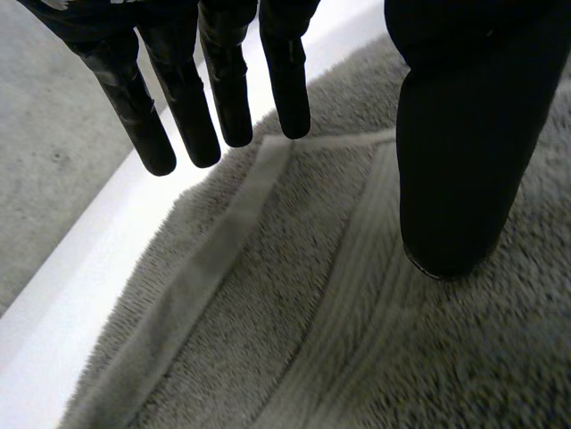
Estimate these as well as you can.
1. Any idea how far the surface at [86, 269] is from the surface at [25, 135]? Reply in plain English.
Somewhere around 28.0 centimeters.
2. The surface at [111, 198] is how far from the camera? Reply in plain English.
The surface at [111, 198] sits about 47.5 centimeters away.
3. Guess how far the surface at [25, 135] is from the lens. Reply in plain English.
49.3 centimeters from the camera.
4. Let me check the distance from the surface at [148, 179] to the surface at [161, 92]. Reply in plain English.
That's roughly 33.4 centimeters.
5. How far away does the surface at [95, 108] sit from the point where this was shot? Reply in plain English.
57.8 centimeters or so.
